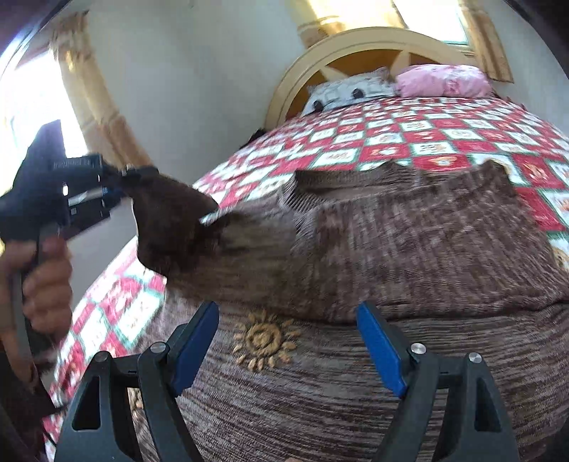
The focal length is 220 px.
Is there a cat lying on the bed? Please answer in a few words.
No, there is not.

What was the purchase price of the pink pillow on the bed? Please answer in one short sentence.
The photo does not show what the pillow cost, so I cannot tell.

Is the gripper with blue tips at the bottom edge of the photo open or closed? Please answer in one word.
Open

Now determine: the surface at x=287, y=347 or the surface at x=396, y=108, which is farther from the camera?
the surface at x=396, y=108

